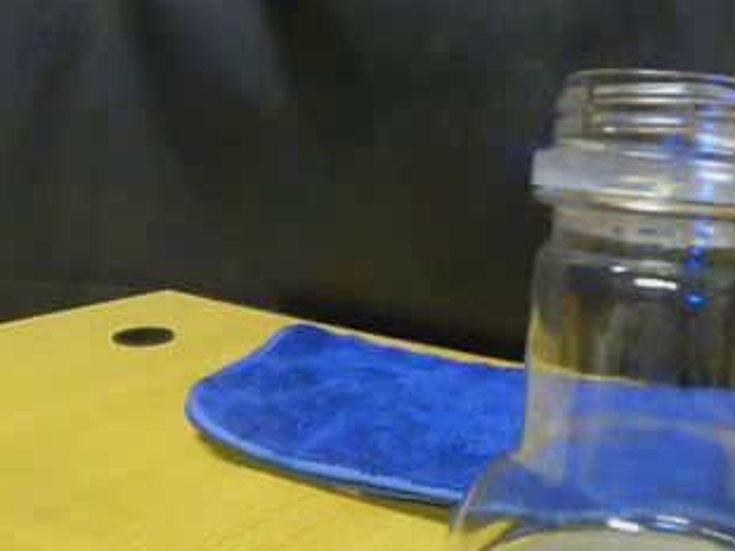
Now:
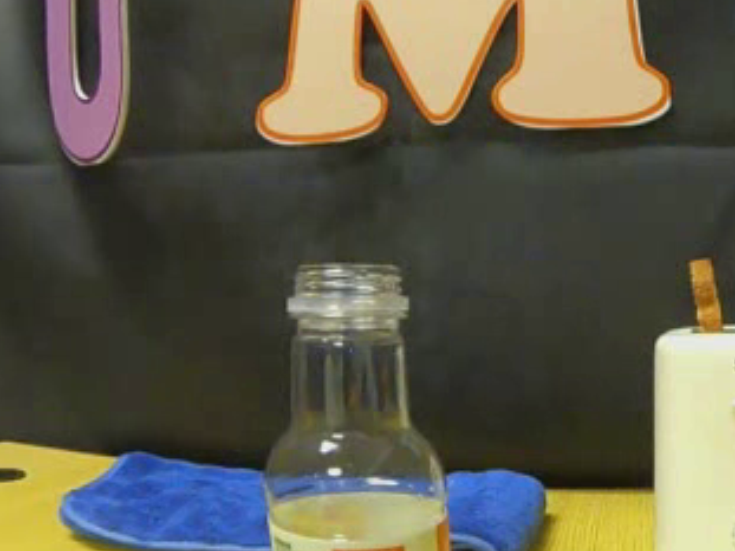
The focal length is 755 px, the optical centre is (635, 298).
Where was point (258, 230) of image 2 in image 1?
[485, 58]
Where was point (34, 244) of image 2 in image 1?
[213, 72]
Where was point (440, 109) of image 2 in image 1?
out of view
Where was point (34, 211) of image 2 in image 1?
[215, 36]
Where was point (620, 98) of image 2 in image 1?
out of view
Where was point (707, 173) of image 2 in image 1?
out of view
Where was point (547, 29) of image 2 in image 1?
out of view
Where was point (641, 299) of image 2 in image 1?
out of view
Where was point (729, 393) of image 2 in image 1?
out of view
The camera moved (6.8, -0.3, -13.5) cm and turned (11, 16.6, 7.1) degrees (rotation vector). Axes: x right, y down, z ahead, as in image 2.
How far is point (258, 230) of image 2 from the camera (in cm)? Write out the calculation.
In image 1: (485, 58)
Lens distortion: too large to triangulate
Depth ≈ 64.4 cm
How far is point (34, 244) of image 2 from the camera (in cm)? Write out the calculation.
In image 1: (213, 72)
Lens distortion: too large to triangulate
Depth ≈ 64.5 cm
